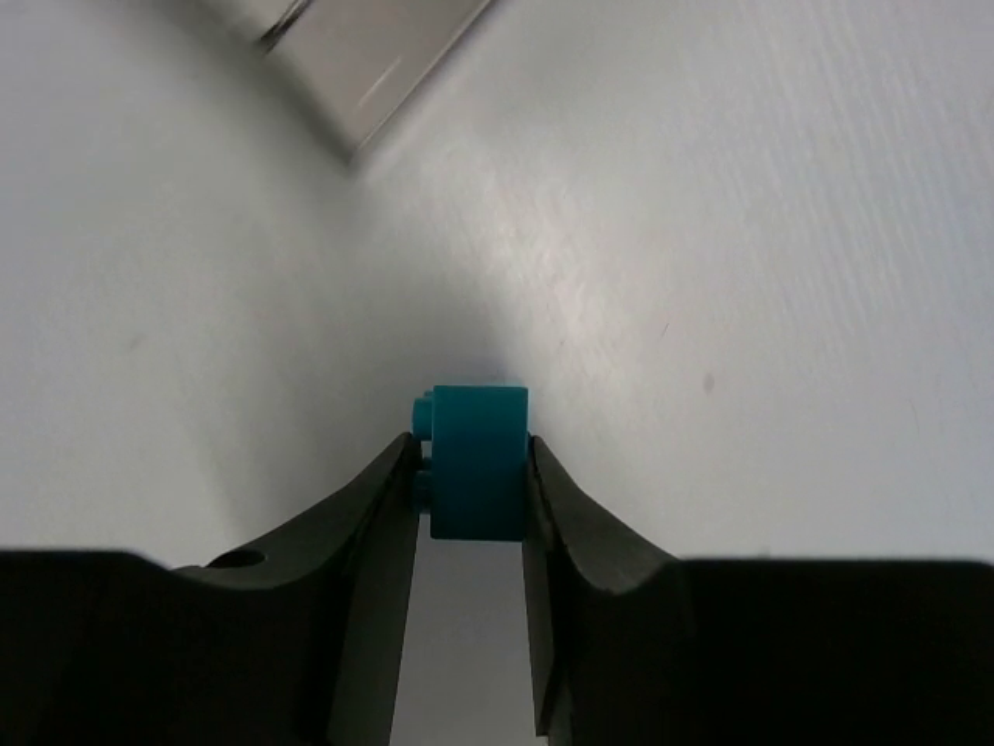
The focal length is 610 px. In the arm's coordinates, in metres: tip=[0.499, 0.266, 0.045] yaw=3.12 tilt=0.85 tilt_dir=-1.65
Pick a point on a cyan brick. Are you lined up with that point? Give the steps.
Cyan brick: pixel (477, 462)
Spot straight below the gripper: (471, 449)
Gap right in the image ≈ 0.000 m
Gap up in the image ≈ 0.001 m
Image right, in the arm's axes = (cos(yaw), sin(yaw)) = (cos(3.12), sin(3.12)) = (-1.000, 0.022)
Image up, in the arm's axes = (-sin(yaw), cos(yaw)) = (-0.022, -1.000)
Move = gap right · image right + gap up · image up = 0.000 · (-1.000, 0.022) + 0.001 · (-0.022, -1.000) = (0.000, -0.001) m
Target = tip + move = (0.499, 0.266) + (0.000, -0.001) = (0.499, 0.265) m
Length of the move = √(0.000² + (-0.001)²) = 0.001 m
Lined up (within 0.02 m)? 0.001 < 0.02, so yes
